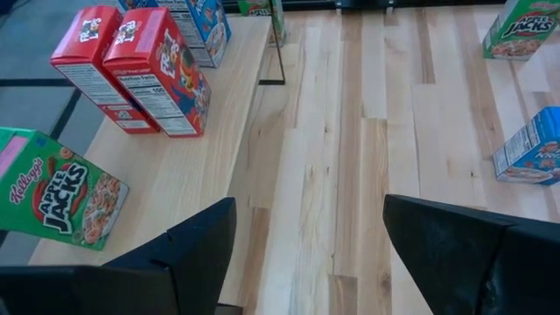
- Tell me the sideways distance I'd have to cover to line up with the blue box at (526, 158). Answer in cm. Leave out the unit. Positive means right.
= 30.0
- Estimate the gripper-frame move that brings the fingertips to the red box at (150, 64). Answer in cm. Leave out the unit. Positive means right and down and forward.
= (-12.3, -5.0, 15.6)
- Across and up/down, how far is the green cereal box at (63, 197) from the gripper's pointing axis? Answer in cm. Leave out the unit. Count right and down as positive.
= (-19.9, 5.7)
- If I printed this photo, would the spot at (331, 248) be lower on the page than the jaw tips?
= yes
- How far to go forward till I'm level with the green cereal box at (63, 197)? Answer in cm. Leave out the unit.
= 11.8
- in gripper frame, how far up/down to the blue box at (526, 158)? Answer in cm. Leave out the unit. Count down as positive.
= 6.5
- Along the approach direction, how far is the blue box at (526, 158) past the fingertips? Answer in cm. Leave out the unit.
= 24.1
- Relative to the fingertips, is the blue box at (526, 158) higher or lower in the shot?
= higher
